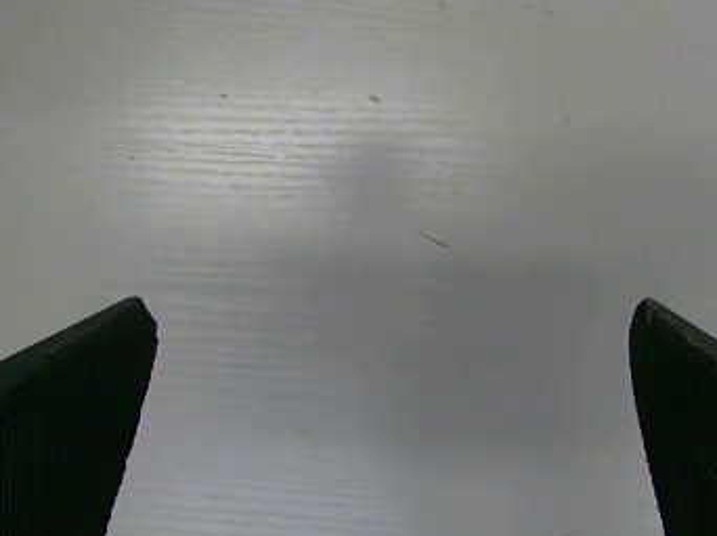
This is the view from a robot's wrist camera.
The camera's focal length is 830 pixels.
The camera sees the spot at pixel 399,306 at a depth of 0.312 metres.
The spot at pixel 594,24 has a depth from the camera of 0.299 metres.
distance from the spot at pixel 399,306 to the spot at pixel 309,235 is roughly 0.043 metres
The distance from the camera to the spot at pixel 309,235 comes out to 0.310 metres.
Between the spot at pixel 594,24 and the spot at pixel 114,57, the distance is 0.178 metres.
From the look of it, the spot at pixel 114,57 is 0.304 metres from the camera.
The spot at pixel 491,195 has a depth from the camera of 0.307 metres.
The photo places the spot at pixel 26,447 at a depth of 0.105 metres.
